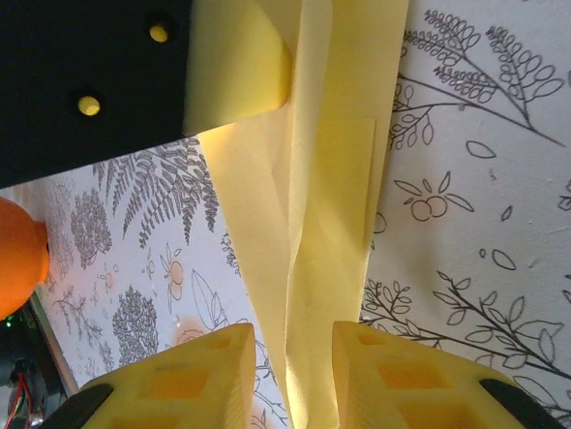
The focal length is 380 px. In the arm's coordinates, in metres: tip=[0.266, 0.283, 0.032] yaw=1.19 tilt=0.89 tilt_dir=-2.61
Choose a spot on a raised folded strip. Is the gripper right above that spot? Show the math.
Raised folded strip: pixel (315, 206)
Where the gripper would land: (331, 327)
Error right in the picture ≈ -0.003 m
Error up in the picture ≈ 0.033 m
Picture right, in the arm's axes = (cos(yaw), sin(yaw)) = (cos(1.19), sin(1.19)) = (0.372, 0.928)
Picture up, in the arm's axes = (-sin(yaw), cos(yaw)) = (-0.928, 0.372)
Move = error right × picture right + error up × picture up = -0.003 × (0.372, 0.928) + 0.033 × (-0.928, 0.372) = (-0.032, 0.009) m
Goal = tip + move = (0.266, 0.283) + (-0.032, 0.009) = (0.234, 0.292) m
Distance to move = √((-0.032)² + 0.009²) = 0.033 m
Lined up (within 0.02 m)? 0.033 ≥ 0.02, so no
